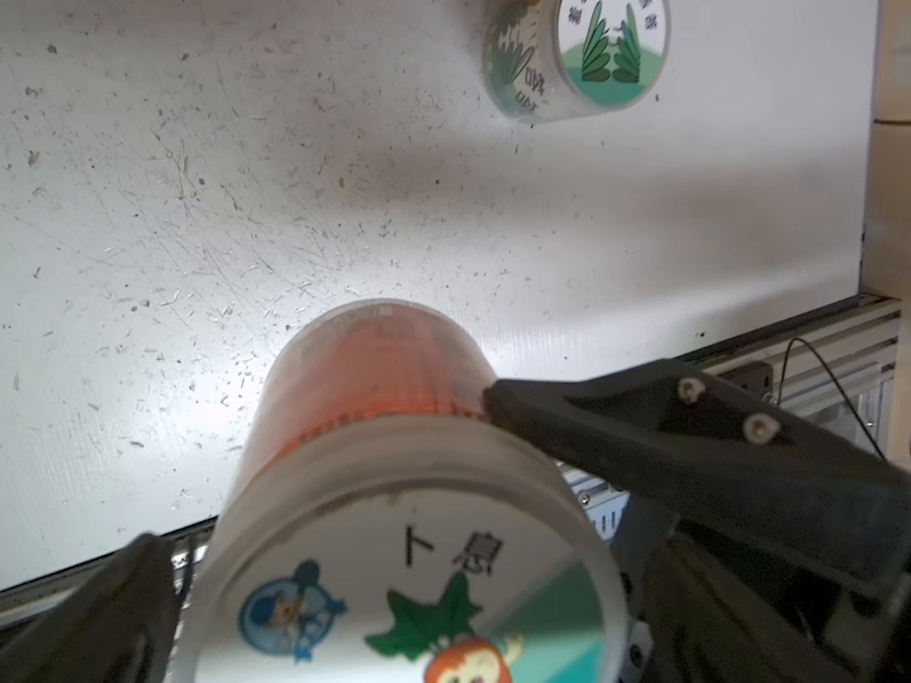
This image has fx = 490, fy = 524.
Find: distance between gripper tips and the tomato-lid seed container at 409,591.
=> That's about 1.0 centimeters.
